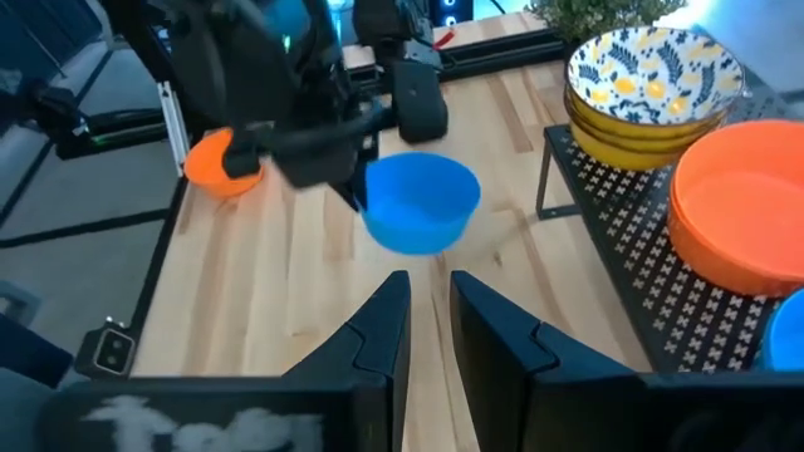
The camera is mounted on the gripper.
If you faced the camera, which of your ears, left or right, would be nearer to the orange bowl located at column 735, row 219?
left

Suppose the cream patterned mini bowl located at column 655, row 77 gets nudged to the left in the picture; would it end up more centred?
yes

